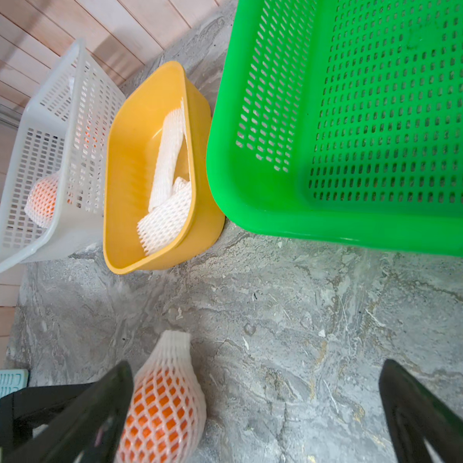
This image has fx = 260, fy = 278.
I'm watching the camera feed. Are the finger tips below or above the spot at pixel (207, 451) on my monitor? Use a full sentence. The finger tips appear above the spot at pixel (207, 451) in the image.
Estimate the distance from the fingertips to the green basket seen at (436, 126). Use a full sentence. The distance separating the green basket from the fingertips is 218mm.
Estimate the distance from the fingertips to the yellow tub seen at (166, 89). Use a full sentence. The distance separating the yellow tub from the fingertips is 379mm.
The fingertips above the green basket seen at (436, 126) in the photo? No.
